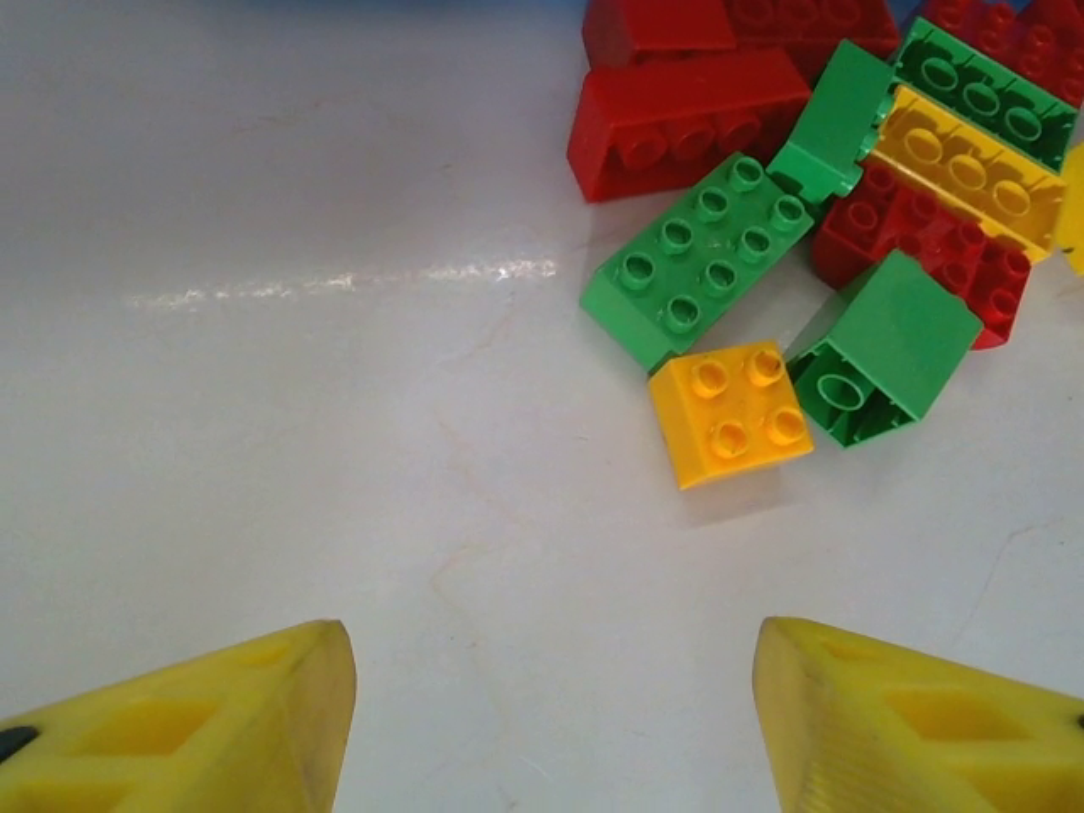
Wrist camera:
If a gradient fades the image to black at its bottom edge, which of the small green studded plastic brick located at <834, 136> or the green lego located at <661, 292> would be dimmed more?
the green lego

If a box is put right beside the green lego located at <661, 292> on its left-hand side in the picture, is it horizontally closer to the longer green brick located at <969, 83> than the green lego located at <661, 292> is?
no

If a crop box centered on the green lego located at <661, 292> were slid until it was centered on the longer green brick located at <969, 83>, would it slide right or left?
right

